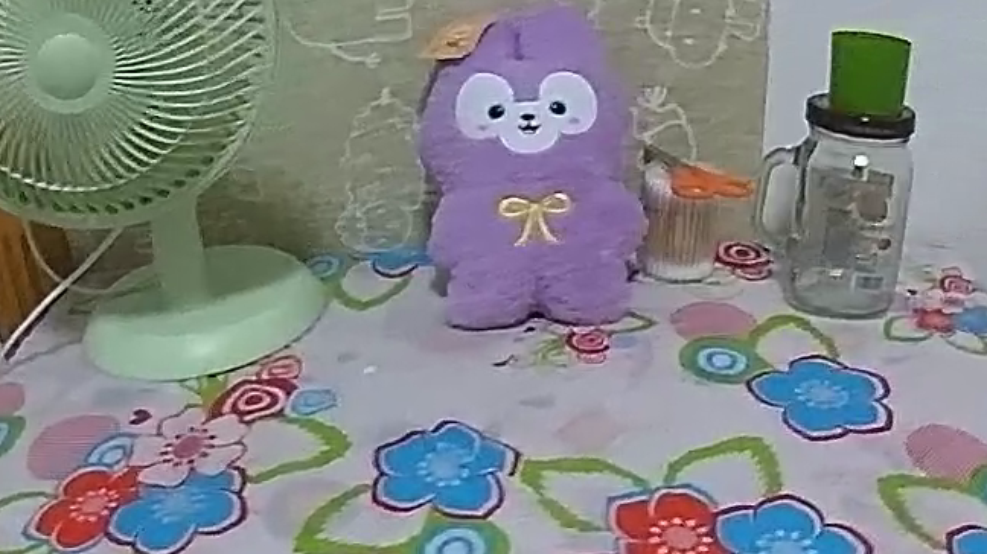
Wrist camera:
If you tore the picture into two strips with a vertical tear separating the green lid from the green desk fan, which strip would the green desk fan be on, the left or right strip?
left
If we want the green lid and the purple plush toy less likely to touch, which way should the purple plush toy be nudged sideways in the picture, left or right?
left
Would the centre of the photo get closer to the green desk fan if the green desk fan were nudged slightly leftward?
no
